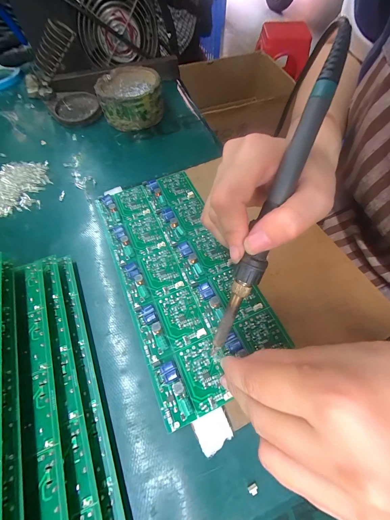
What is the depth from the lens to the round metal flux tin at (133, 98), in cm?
33.5
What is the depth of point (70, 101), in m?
0.28
